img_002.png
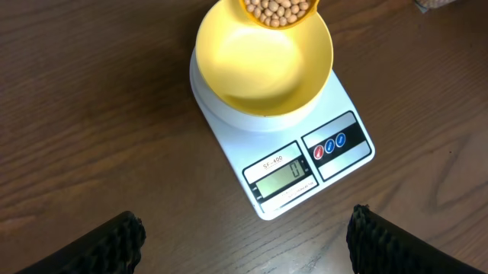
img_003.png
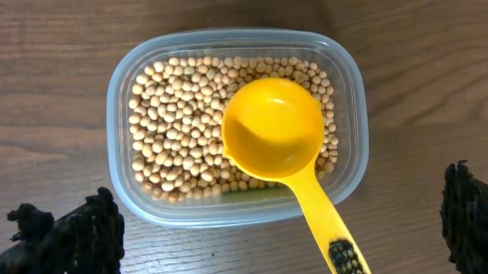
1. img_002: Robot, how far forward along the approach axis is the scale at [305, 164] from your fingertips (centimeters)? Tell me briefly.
15.6 cm more.
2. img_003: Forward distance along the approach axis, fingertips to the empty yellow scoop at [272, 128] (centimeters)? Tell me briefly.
About 11.3 cm, forward only.
